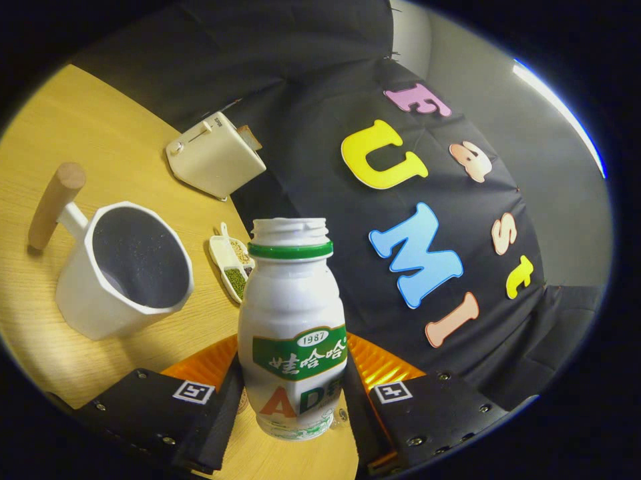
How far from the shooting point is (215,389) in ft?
0.200

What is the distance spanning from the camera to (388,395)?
61 mm

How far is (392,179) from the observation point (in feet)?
2.772

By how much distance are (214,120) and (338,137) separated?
62.2cm

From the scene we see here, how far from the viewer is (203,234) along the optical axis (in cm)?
43.6

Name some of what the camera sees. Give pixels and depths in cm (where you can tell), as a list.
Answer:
- cream toaster [214, 159]: 44.2 cm
- white plastic bottle [292, 334]: 8.1 cm
- wooden table [64, 127]
- wooden handle [55, 203]
- small white divided dish [230, 262]: 44.3 cm
- white faceted cup [121, 277]

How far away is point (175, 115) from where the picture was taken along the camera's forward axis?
0.707m

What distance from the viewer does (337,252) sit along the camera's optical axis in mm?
800

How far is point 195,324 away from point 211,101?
116.5 centimetres

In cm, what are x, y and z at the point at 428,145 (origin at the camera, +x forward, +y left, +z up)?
(87.2, -53.2, 52.1)

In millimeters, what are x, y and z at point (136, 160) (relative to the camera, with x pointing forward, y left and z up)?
(320, 394, 211)

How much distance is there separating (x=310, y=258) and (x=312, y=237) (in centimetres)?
1.0

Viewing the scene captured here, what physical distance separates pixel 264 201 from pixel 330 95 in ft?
2.557

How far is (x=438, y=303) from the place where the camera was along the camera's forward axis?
75.1 cm

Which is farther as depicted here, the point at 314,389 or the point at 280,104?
the point at 280,104

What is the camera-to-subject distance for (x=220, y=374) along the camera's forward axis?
3.03 inches

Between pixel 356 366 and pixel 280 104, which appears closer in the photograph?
pixel 356 366

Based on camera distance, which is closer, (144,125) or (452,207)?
(144,125)
